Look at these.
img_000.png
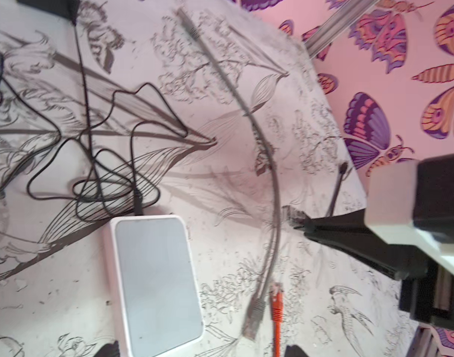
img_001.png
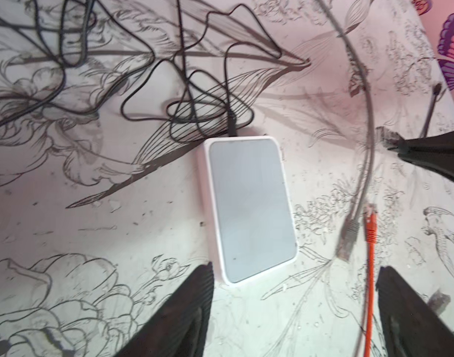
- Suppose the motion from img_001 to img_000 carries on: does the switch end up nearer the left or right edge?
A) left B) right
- A
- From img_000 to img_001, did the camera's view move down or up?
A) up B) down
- B
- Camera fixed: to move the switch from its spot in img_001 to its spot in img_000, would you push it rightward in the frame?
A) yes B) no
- B
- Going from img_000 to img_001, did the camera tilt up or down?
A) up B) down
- B
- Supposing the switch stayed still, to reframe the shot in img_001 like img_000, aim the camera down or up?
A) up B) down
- A
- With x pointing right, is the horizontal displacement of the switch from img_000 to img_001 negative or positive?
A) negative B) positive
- B
